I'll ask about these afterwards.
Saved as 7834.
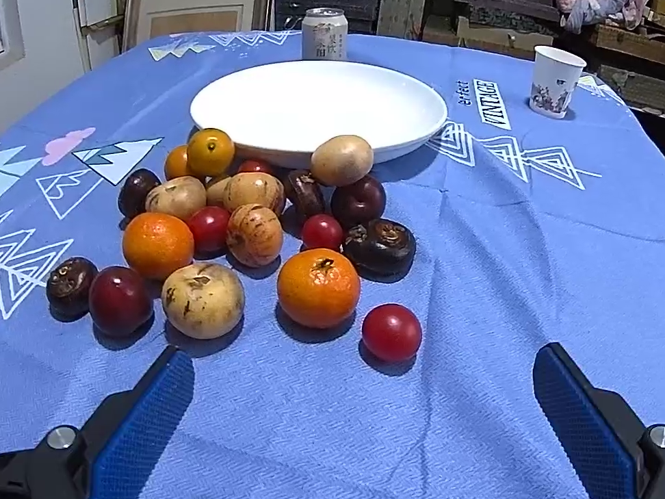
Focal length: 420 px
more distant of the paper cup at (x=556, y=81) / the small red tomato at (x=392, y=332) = the paper cup
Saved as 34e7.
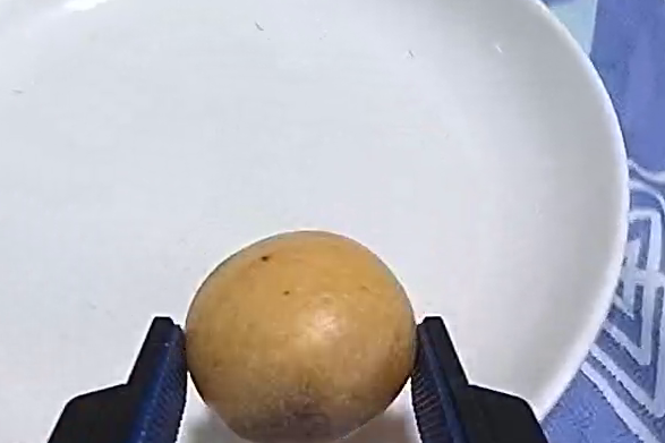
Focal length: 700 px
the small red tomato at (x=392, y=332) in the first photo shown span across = 32mm
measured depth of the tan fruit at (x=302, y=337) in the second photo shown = 106mm
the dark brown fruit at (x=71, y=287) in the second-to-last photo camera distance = 214mm
